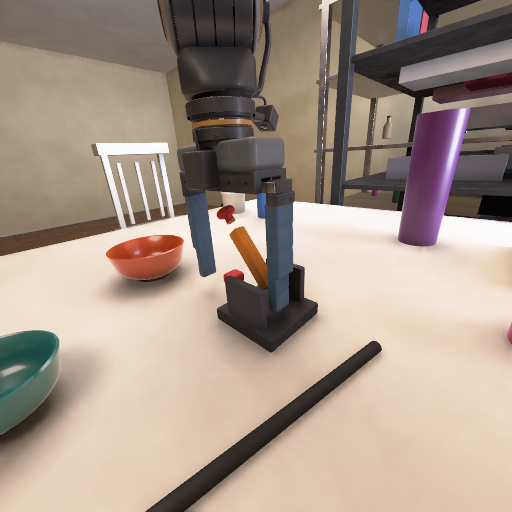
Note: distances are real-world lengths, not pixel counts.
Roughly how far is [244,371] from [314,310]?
11.4 cm

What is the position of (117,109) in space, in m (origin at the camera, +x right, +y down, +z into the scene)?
(-2.657, -2.811, 4.638)

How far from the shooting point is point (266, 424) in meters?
0.17

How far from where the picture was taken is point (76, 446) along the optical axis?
0.17 meters

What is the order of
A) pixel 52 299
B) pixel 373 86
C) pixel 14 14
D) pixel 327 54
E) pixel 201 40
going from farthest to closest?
1. pixel 14 14
2. pixel 373 86
3. pixel 327 54
4. pixel 52 299
5. pixel 201 40

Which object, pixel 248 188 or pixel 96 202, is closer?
pixel 248 188

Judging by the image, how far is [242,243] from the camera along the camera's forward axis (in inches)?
11.13

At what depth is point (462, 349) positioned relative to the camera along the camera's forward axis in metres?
0.24

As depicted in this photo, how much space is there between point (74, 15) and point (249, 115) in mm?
4523

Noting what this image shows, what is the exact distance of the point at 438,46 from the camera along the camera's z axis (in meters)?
0.72

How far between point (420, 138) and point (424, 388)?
1.399ft

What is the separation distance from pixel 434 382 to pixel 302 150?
144.11 inches

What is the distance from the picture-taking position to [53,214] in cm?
431.4

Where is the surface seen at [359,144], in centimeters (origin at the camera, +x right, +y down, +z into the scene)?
(124.5, -134.1, 290.7)

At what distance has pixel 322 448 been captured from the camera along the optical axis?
0.541 ft

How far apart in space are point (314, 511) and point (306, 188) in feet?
12.19

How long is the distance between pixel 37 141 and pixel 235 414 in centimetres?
556.0

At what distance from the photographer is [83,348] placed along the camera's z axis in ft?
0.88

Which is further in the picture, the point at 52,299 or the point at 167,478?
the point at 52,299

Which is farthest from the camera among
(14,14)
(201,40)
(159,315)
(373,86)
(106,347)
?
(14,14)

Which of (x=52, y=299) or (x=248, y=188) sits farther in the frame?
(x=52, y=299)

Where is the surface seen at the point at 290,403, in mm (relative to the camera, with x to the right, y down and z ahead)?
(27, 114, 188)

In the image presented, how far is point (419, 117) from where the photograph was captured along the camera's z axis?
43.2 cm
